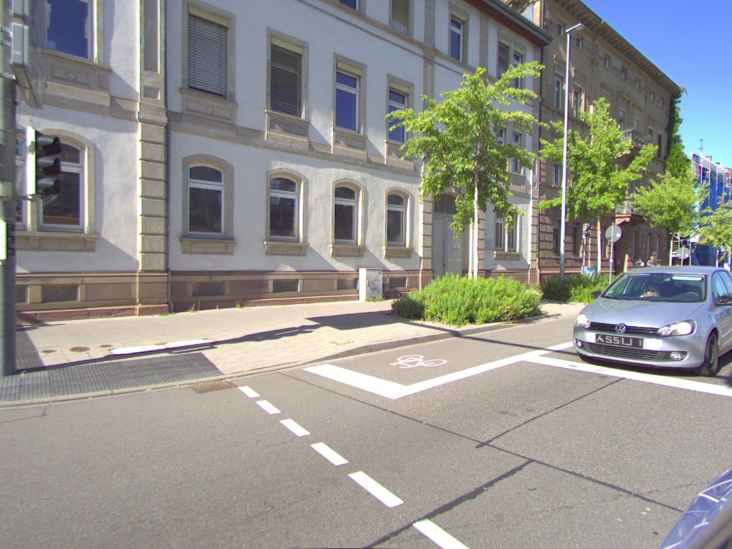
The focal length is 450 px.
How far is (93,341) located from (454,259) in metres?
14.7

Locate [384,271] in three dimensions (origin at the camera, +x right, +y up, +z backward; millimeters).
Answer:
(636, 102, -16184)

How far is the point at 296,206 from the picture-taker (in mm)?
13878

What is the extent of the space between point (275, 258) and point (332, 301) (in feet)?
7.49

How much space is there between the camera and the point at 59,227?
380 inches

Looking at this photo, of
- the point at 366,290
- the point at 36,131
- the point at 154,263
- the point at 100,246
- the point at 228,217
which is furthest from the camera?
the point at 366,290

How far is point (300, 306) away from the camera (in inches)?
504

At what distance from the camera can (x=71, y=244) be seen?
9.68m

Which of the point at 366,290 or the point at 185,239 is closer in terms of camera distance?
the point at 185,239

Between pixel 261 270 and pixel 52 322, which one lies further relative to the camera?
pixel 261 270

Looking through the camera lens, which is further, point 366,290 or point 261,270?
point 366,290

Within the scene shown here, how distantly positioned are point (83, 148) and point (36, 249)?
2.34m

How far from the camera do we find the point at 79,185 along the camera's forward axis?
32.2ft

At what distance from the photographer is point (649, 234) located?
110 ft

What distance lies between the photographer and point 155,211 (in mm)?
10695

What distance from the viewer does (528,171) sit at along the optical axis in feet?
74.6

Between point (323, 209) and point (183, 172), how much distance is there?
4455 mm

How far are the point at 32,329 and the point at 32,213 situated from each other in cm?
242

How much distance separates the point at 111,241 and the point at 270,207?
4382 millimetres

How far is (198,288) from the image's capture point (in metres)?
11.8

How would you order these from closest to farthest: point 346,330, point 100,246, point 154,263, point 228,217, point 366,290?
point 346,330 < point 100,246 < point 154,263 < point 228,217 < point 366,290

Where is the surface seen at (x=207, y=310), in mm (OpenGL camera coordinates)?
(-4030, -886, -11370)

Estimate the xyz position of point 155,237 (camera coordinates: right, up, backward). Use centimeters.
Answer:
(-506, 86, -1071)
